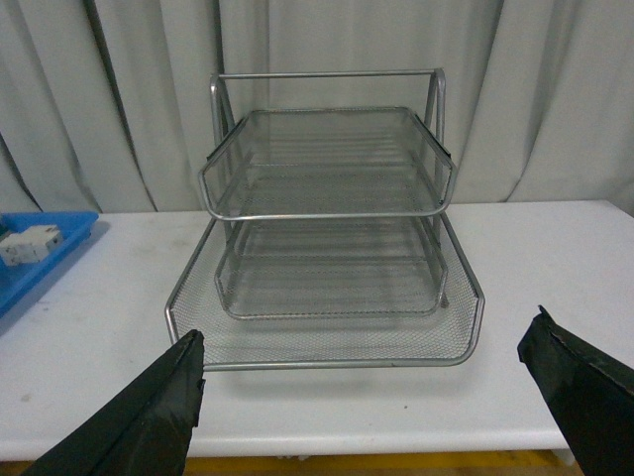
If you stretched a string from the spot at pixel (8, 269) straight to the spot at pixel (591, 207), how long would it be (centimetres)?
That's roughly 100.8 centimeters.
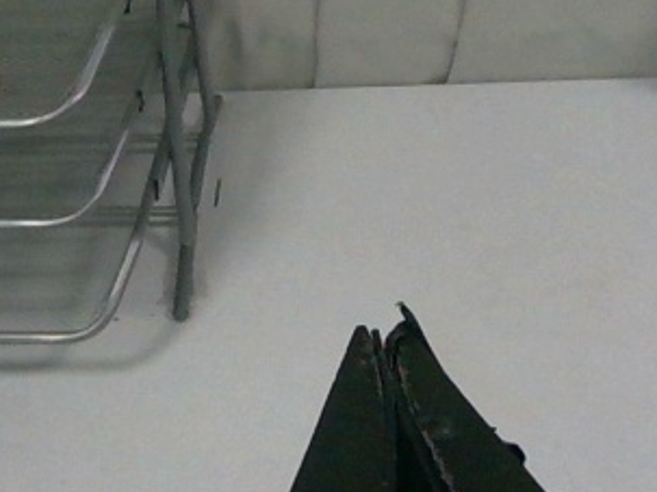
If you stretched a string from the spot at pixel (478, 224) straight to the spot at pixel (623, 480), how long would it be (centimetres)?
That's roughly 20.8 centimeters.
